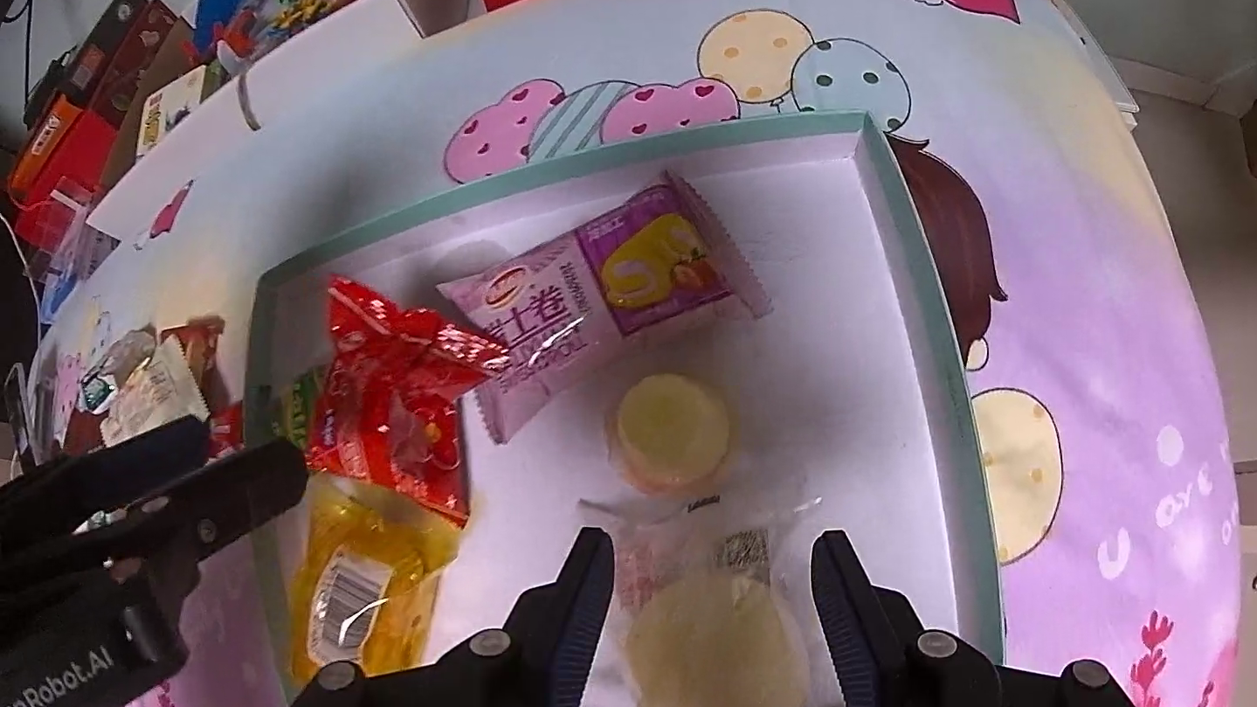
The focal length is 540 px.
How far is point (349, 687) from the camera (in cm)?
6.0
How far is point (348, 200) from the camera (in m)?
0.22
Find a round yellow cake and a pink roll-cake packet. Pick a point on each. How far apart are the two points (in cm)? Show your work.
Round yellow cake: pixel (673, 432), depth ~ 15.6 cm
Pink roll-cake packet: pixel (603, 301), depth ~ 16.4 cm
Offset across the image ~ 4.6 cm
Depth offset = 16.4 - 15.6 = 0.8 cm
Total distance = sqrt(offset across the image**2 + depth offset**2) = sqrt(4.6**2 + 0.8**2) = 4.7 cm
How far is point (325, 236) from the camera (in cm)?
22.0
